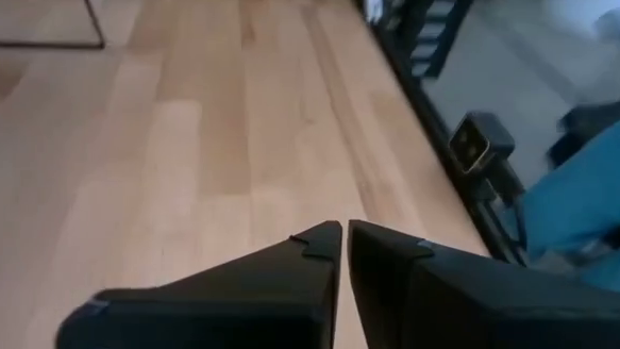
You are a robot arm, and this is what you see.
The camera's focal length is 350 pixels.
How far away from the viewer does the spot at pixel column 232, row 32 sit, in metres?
The camera is 0.499 m from the spot at pixel column 232, row 32.
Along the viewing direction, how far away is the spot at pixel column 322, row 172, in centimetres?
It's 32.9 cm away.
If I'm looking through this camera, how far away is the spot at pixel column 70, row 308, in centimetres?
Its depth is about 23.4 cm.
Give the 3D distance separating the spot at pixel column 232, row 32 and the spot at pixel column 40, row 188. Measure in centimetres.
32.1 cm
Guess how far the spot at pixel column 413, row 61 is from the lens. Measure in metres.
Its depth is about 0.473 m.
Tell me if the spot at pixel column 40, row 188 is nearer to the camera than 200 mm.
No.
